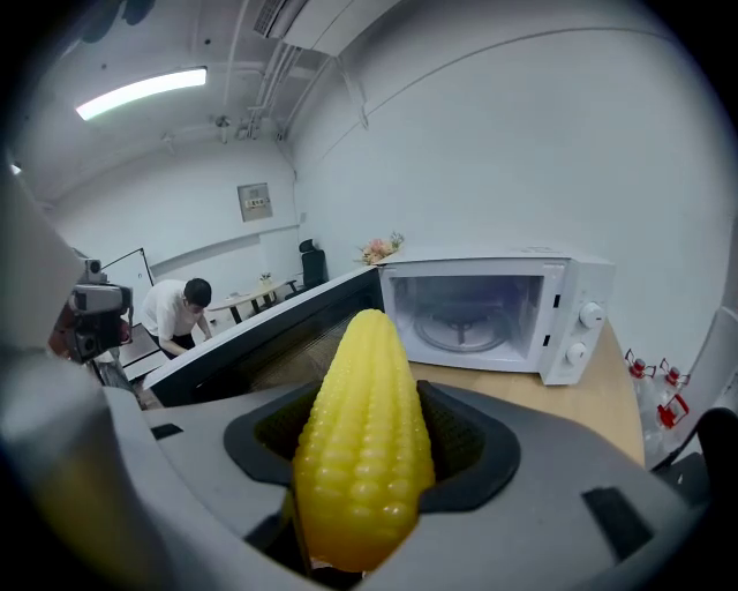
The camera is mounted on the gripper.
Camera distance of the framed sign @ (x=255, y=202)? 2.23 m from the camera.
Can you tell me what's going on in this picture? A gripper holds a yellow ear of corn in front of an open, empty white microwave on a table, while a person in a white shirt bends over in the background of a white-walled room.
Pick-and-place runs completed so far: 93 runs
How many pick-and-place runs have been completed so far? So far, 93 runs have been completed.
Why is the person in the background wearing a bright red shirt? The shirt is actually white.
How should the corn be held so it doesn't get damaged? Grip it gently but firmly around its sides, without squeezing hard enough to crush the kernels.
